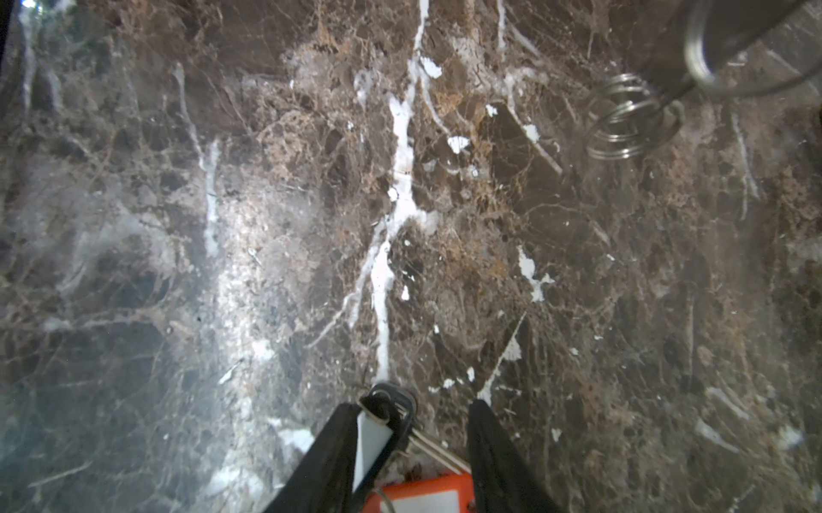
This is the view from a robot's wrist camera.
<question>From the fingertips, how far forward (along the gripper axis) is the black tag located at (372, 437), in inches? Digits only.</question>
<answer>0.3</answer>
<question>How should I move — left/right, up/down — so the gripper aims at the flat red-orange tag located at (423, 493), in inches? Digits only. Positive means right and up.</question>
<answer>(0.2, -1.5)</answer>
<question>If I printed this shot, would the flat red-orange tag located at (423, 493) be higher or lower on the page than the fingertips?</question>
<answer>lower</answer>
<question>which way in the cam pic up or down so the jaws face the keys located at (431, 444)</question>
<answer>down</answer>
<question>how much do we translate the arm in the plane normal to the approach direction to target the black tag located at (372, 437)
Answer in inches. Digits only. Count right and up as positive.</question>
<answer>(-0.5, -0.9)</answer>
